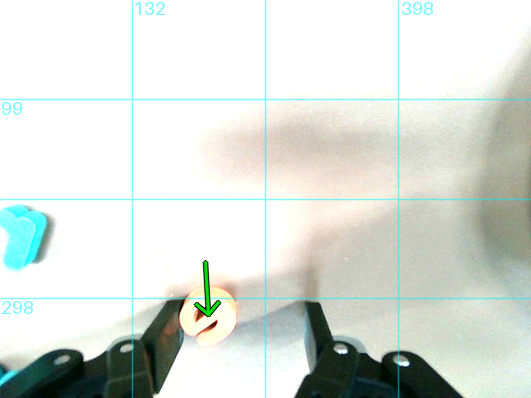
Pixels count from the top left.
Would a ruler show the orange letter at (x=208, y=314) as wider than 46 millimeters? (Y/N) N
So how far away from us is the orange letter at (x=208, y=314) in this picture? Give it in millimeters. 143 millimeters
